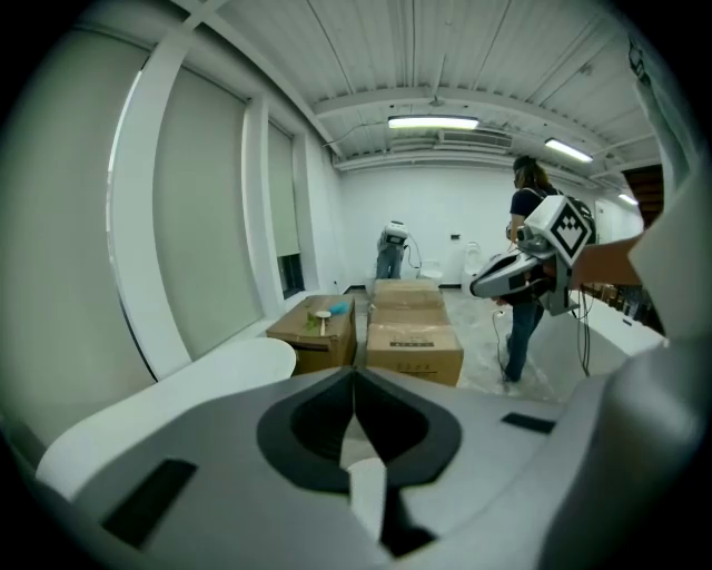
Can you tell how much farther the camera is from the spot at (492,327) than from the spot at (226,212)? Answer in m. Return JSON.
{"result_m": 0.61}

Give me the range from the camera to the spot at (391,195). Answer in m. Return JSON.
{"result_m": 2.96}

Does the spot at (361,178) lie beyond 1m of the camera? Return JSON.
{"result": true}

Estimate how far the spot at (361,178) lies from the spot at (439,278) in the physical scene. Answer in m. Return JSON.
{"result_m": 2.39}

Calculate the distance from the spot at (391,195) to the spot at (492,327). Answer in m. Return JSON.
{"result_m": 2.75}

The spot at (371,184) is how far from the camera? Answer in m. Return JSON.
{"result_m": 2.97}

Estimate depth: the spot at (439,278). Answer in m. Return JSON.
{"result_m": 2.61}

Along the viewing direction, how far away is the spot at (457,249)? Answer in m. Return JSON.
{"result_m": 2.96}

